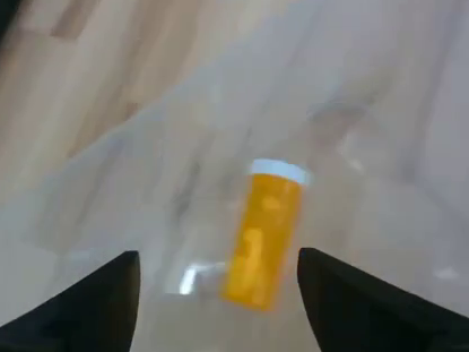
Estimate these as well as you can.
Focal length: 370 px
**Question:** What's your best estimate of how long the translucent orange medicine bottle near (278, 179) is in inches?
**Answer:** 2.4

**Question:** How wide is the translucent orange medicine bottle near (278, 179), for grasping purposes in inches?
**Answer:** 0.9

**Question:** Let me know the depth of the translucent orange medicine bottle near (278, 179). Give it in inches.
**Answer:** 6.1

